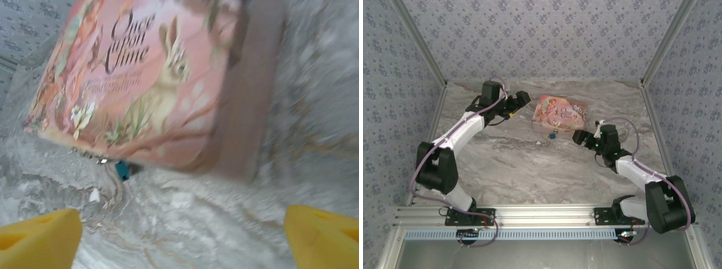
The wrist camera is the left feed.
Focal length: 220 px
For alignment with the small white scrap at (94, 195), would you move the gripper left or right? Left
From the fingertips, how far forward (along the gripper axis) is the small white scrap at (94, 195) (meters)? Approx. 0.143 m
